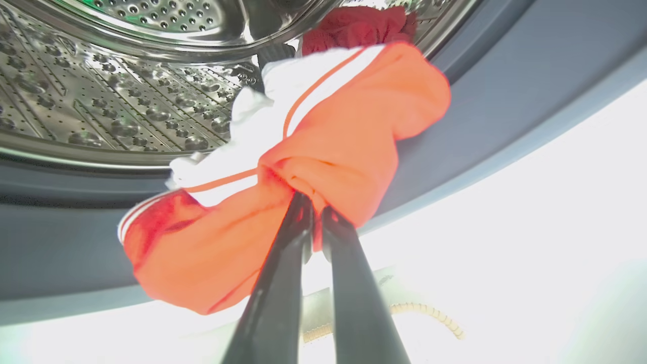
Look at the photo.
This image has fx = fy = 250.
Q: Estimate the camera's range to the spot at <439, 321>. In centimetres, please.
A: 31.0
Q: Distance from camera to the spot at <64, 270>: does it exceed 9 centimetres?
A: Yes.
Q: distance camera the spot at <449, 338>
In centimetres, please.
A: 31.5
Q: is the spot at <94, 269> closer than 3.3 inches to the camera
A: No.
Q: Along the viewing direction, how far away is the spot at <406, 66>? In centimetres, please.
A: 12.0
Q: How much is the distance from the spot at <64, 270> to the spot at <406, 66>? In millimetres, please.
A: 236
